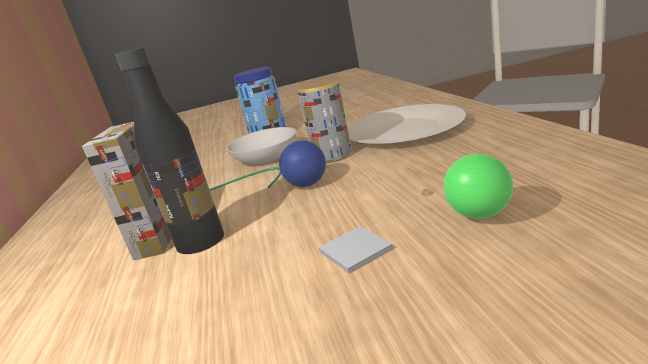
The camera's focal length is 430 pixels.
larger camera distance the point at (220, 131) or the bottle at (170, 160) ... the point at (220, 131)
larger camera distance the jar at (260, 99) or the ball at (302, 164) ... the jar
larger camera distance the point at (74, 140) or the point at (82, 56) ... the point at (82, 56)
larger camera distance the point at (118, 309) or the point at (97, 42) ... the point at (97, 42)
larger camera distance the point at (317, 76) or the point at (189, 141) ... the point at (317, 76)
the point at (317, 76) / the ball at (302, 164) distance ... 99 cm
